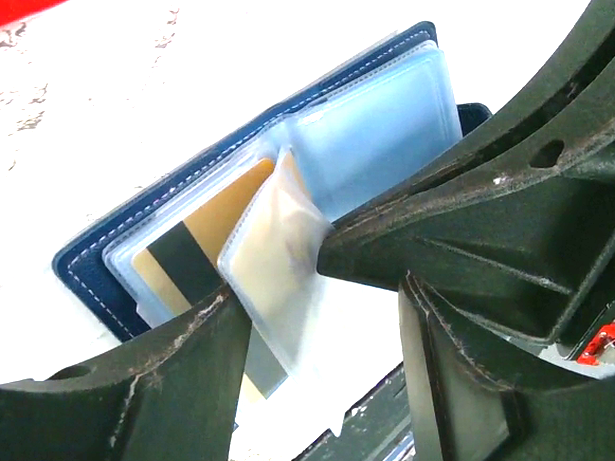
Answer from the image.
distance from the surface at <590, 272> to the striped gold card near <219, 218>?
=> Roughly 11.0 cm in a straight line.
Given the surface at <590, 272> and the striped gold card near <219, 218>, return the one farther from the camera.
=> The striped gold card near <219, 218> is more distant.
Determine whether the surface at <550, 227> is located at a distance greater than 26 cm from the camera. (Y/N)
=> N
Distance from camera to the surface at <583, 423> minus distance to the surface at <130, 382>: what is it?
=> About -2.8 cm.
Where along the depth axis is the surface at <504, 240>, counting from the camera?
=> The camera is 13.3 cm from the surface at <504, 240>.
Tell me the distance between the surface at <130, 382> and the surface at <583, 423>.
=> Close to 5.9 cm.
